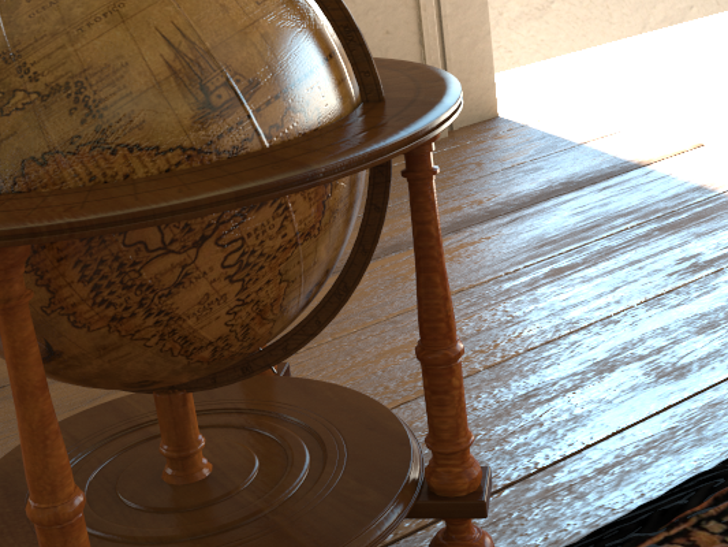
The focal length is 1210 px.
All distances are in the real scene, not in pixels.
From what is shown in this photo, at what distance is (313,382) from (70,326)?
0.98 metres

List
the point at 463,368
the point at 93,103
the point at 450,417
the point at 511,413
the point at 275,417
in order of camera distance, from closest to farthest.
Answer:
the point at 93,103
the point at 450,417
the point at 275,417
the point at 511,413
the point at 463,368

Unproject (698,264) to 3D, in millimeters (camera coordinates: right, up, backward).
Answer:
(1080, 30, -3973)

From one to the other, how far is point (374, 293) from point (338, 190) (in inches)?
78.1

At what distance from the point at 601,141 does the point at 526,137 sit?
1.31 ft

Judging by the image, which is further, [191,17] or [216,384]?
[216,384]

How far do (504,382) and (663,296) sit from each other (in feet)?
2.39

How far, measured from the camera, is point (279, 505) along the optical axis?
236 centimetres

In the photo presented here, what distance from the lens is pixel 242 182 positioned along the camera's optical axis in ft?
5.72

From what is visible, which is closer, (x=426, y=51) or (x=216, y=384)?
(x=216, y=384)

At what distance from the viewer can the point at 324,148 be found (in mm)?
1874

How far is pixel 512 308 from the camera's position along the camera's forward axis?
3.81 metres

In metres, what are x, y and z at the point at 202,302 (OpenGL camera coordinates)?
(-0.27, -0.05, -1.98)

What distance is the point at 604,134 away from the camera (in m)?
5.69

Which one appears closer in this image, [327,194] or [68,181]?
[68,181]

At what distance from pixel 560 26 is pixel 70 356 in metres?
6.14

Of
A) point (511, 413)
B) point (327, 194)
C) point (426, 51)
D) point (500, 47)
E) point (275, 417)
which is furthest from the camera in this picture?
point (500, 47)

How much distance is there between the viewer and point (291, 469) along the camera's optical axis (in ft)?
8.12

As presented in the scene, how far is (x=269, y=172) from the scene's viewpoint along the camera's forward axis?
1.77 metres

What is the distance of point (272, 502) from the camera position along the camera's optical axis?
92.9 inches

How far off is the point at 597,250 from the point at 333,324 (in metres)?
1.00

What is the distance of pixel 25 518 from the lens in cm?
241

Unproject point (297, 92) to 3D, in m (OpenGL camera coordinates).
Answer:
(-0.11, 0.30, -1.99)
